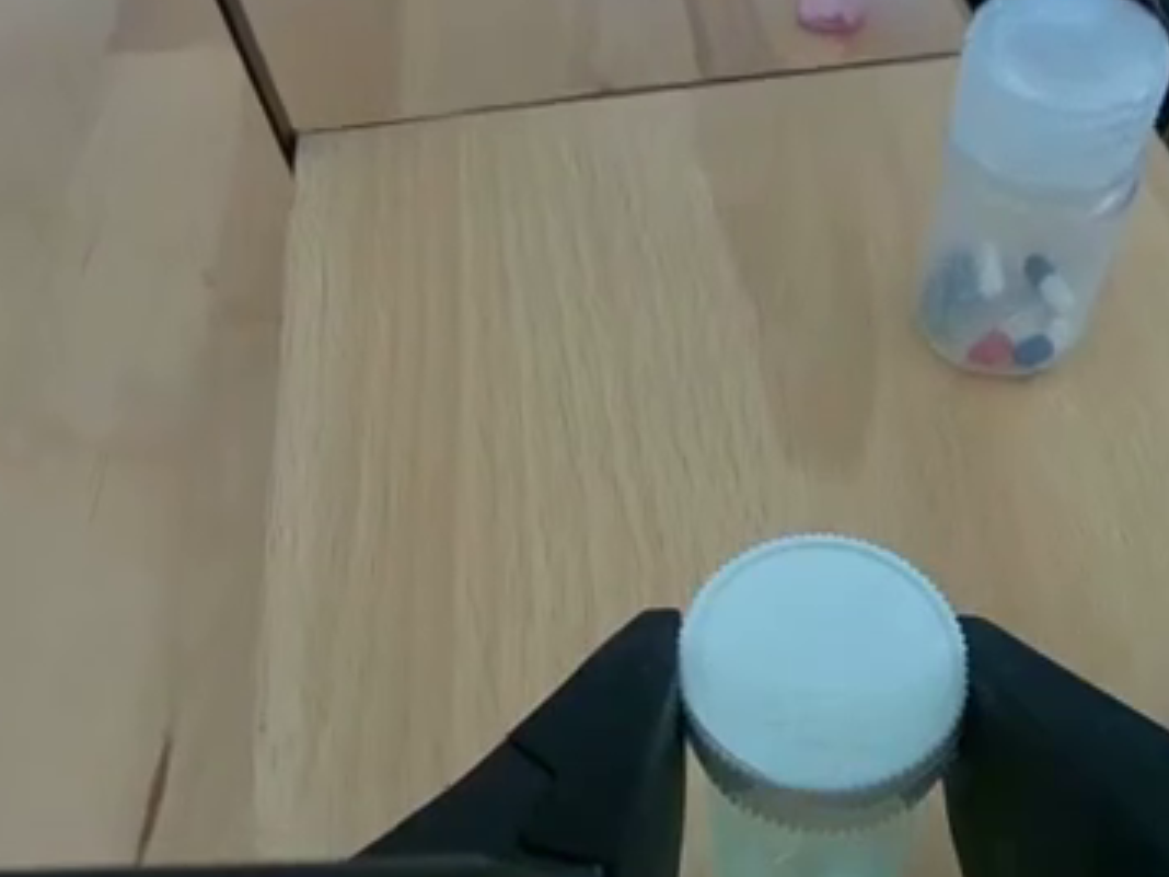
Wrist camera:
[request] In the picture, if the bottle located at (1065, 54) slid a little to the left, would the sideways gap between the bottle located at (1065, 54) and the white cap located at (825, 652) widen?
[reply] no
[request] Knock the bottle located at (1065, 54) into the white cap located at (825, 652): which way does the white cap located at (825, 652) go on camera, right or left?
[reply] left
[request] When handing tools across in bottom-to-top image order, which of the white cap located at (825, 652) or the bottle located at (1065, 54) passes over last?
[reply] the bottle
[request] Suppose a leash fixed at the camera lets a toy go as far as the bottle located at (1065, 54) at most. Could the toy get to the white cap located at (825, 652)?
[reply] yes
